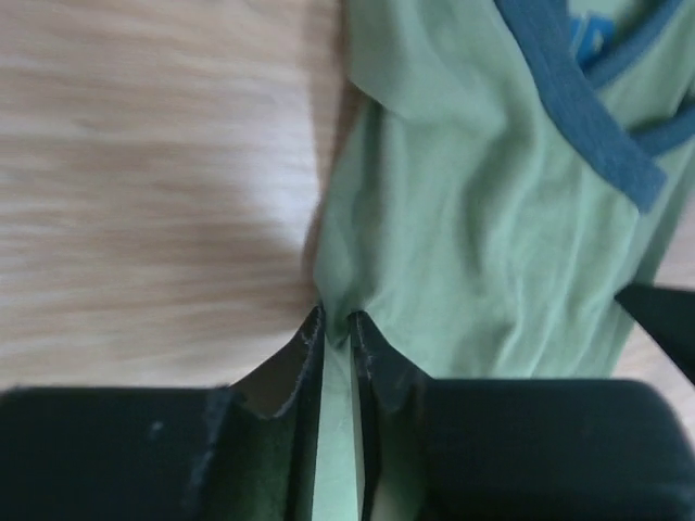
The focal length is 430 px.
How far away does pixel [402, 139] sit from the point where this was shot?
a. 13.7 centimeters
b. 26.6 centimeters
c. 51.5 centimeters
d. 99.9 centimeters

a.

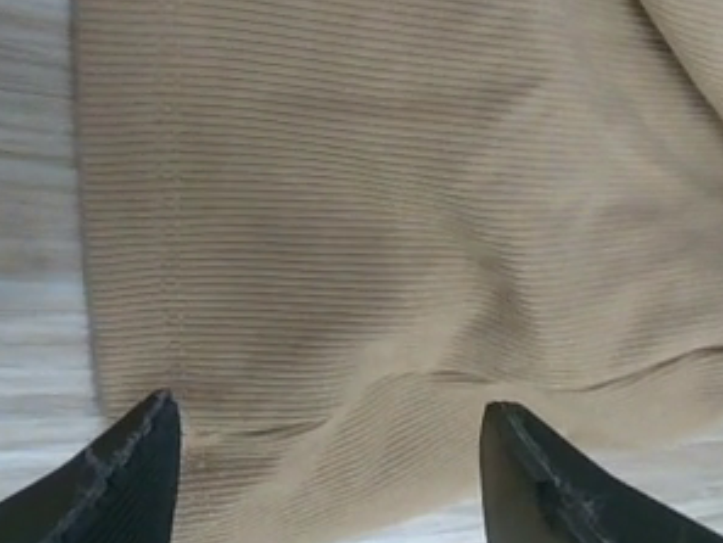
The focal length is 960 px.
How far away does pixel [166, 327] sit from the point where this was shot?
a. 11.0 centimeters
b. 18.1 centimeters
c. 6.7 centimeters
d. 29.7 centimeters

b.

